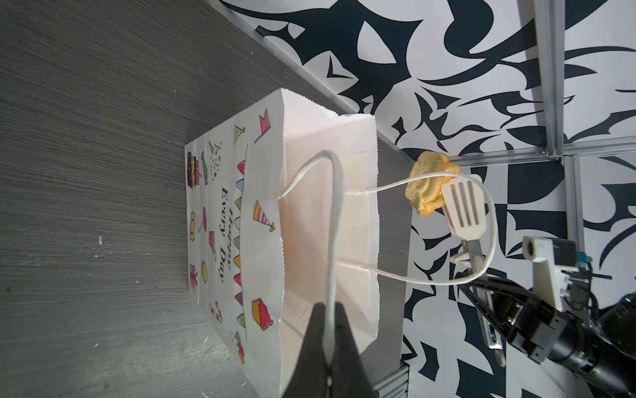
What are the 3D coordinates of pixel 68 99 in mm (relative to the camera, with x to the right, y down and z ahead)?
(-306, -101, 263)

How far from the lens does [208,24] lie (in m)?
0.373

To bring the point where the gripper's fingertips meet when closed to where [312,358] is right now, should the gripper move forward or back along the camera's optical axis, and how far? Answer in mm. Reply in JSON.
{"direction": "back", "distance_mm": 29}

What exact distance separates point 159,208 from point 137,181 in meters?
0.043

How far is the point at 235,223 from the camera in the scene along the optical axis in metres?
0.197

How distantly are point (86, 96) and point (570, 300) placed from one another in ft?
2.204

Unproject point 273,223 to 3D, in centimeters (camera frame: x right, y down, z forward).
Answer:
(-3.5, 2.0, 14.8)

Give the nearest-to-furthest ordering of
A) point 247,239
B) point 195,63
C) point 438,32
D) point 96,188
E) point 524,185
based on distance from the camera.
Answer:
1. point 247,239
2. point 96,188
3. point 195,63
4. point 438,32
5. point 524,185

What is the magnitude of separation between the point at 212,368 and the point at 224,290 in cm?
24.7

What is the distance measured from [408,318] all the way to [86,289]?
3.038 ft

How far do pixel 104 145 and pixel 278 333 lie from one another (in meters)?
0.319

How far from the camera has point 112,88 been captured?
0.949 ft

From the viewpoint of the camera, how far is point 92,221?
0.902 ft

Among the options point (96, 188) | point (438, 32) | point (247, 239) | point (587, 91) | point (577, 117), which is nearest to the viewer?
point (247, 239)

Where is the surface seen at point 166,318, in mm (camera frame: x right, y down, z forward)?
(-234, 175, 325)

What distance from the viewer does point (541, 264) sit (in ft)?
0.971

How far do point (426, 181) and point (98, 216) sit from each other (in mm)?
436

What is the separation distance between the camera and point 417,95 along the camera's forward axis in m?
0.584

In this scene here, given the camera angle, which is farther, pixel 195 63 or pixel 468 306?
pixel 468 306

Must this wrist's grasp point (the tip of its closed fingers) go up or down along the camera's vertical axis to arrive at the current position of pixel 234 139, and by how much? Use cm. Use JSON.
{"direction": "up", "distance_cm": 9.5}

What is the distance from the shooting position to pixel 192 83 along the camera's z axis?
35.5 centimetres

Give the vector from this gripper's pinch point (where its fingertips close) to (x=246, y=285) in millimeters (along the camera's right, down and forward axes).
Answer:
(-63, 21, 86)

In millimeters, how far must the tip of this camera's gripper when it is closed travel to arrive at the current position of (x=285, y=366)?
99

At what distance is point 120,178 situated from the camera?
293 mm

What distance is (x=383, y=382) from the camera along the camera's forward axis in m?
0.716

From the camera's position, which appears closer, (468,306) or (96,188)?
(96,188)
